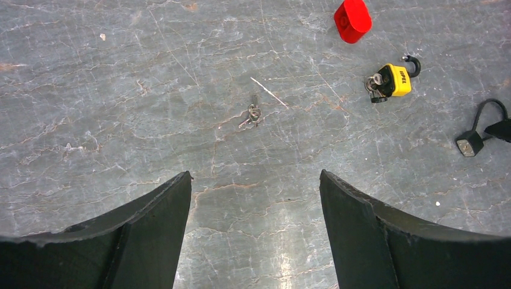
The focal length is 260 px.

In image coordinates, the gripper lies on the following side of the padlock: left.
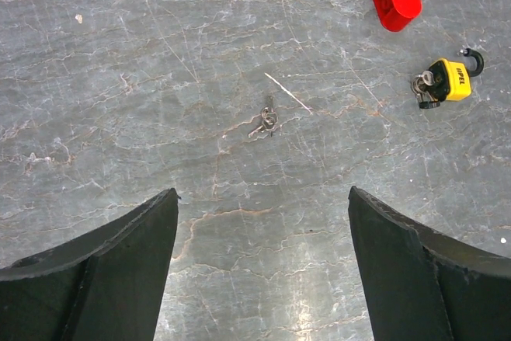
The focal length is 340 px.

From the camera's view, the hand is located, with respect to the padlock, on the left.
